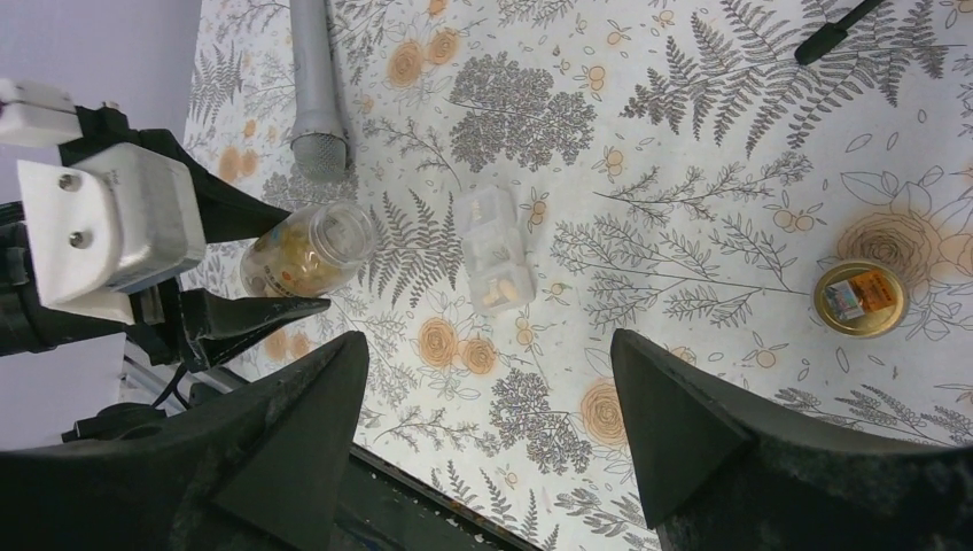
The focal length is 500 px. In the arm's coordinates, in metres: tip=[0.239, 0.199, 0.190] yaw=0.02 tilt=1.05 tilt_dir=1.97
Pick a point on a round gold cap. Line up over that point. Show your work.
Round gold cap: pixel (861, 299)
Spot straight below the gripper: (659, 325)
Offset right in the picture ≈ 0.099 m
Offset up in the picture ≈ 0.014 m
Picture right, in the arm's axes = (cos(yaw), sin(yaw)) = (cos(0.02), sin(0.02)) = (1.000, 0.020)
Picture up, in the arm's axes = (-sin(yaw), cos(yaw)) = (-0.020, 1.000)
Move = offset right × picture right + offset up × picture up = 0.099 × (1.000, 0.020) + 0.014 × (-0.020, 1.000) = (0.099, 0.016) m
New position = tip + move = (0.239, 0.199) + (0.099, 0.016) = (0.338, 0.215) m
Distance to move = √(0.099² + 0.016²) = 0.100 m
Lined up already (within 0.02 m)? 0.100 ≥ 0.02, so no
